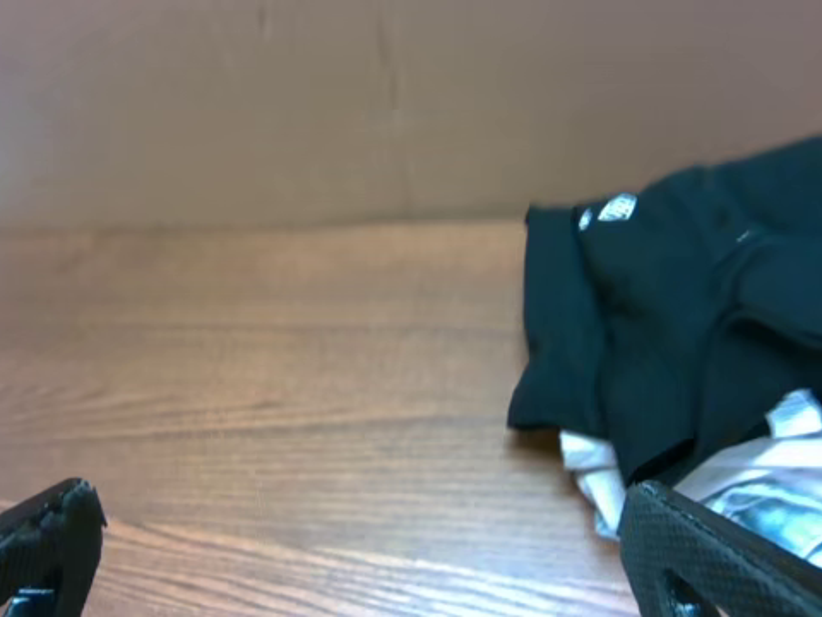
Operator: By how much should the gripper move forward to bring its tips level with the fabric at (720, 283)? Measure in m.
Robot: I'd say 0.220 meters.
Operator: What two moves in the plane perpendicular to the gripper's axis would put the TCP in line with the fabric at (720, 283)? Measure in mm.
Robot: Move the gripper 203 millimeters to the right and 47 millimeters down.
